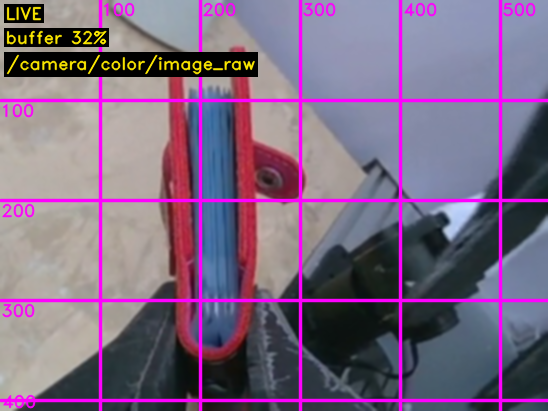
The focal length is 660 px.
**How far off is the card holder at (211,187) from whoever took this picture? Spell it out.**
Five inches

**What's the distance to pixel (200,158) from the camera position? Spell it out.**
Five inches

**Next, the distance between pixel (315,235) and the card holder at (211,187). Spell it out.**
Twenty-one inches

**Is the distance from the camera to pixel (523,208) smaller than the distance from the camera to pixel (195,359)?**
No

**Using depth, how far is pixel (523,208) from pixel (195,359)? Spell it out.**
Four inches

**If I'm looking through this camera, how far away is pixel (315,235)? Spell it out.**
Twenty-six inches

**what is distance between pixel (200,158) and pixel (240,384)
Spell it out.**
Two inches

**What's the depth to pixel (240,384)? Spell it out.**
Five inches

